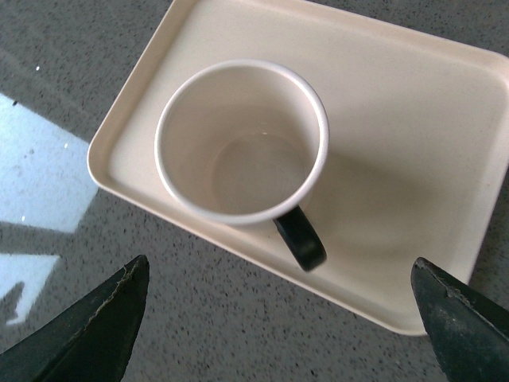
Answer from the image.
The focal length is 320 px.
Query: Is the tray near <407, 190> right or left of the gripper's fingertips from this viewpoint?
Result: right
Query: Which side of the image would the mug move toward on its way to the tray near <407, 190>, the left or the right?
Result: right
